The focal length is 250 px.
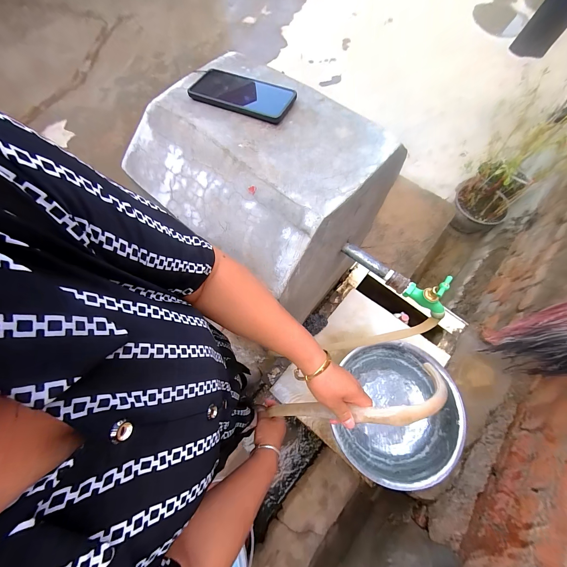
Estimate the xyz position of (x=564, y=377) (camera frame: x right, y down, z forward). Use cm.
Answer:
(75.8, 25.5, 68.3)

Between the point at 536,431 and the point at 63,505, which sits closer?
the point at 63,505

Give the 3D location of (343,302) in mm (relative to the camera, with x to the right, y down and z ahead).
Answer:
(214, 69, 898)

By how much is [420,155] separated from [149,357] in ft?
7.059

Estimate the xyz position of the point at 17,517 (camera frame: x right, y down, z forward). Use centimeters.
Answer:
(-12.3, 10.9, 11.7)

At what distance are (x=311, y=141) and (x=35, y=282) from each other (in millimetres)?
374

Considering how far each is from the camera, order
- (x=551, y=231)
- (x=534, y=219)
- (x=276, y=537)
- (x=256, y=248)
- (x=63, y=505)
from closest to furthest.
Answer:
(x=63, y=505), (x=256, y=248), (x=276, y=537), (x=551, y=231), (x=534, y=219)

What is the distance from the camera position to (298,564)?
908mm

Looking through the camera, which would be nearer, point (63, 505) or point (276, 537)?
point (63, 505)

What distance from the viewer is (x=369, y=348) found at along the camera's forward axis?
746 mm

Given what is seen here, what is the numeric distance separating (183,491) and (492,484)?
0.832m

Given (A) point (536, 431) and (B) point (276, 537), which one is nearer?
(A) point (536, 431)

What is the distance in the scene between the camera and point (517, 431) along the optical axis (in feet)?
2.244

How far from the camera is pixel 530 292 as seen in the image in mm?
986

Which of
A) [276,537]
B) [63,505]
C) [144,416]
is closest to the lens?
[63,505]

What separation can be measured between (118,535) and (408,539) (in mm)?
856

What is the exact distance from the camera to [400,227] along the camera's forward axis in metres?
1.404

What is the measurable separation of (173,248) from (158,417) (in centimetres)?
14.8

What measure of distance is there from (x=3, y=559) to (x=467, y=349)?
1023mm

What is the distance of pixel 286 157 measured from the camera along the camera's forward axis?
37.0 cm

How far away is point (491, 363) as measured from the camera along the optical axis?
786 millimetres

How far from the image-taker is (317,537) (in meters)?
0.932

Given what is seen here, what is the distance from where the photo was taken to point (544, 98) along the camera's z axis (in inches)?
54.95
